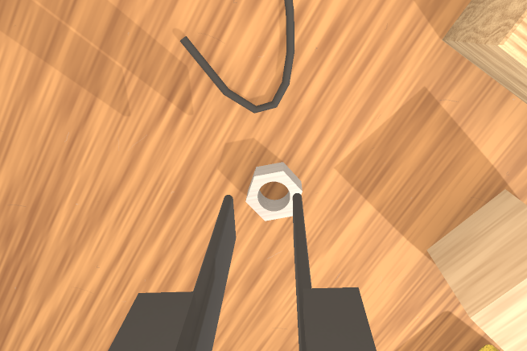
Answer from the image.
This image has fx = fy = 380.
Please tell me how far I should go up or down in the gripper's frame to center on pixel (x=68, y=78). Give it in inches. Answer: 2.1 inches up
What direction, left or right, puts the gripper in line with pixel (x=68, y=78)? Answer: left
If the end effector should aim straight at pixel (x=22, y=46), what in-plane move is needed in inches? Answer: 4.6 inches to the left, 2.7 inches up
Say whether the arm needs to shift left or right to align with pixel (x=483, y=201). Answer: right
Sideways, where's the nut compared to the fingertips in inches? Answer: 0.1 inches to the right
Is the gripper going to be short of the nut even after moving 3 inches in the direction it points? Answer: nope
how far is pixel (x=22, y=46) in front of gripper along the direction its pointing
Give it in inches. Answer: 1.8 inches
